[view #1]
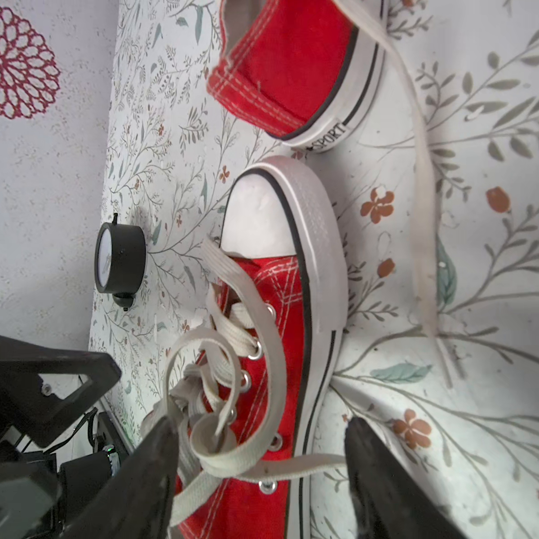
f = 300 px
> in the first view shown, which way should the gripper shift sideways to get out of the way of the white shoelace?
Left
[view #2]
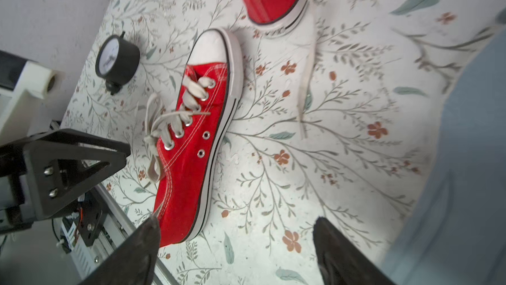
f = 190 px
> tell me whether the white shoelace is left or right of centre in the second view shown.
Left
